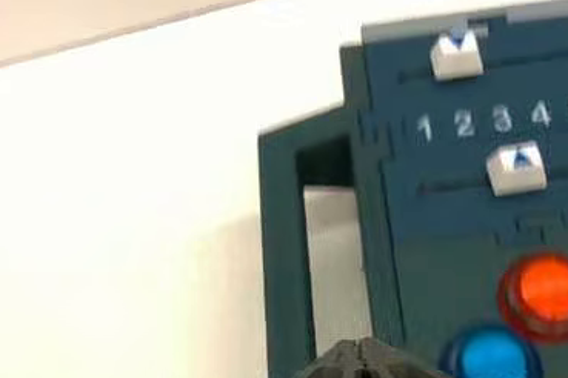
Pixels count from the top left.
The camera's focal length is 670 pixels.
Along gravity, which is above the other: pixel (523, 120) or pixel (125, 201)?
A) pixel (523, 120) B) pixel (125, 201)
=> A) pixel (523, 120)
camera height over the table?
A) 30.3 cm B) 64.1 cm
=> A) 30.3 cm
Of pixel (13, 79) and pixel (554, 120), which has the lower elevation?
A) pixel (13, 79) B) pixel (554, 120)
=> A) pixel (13, 79)
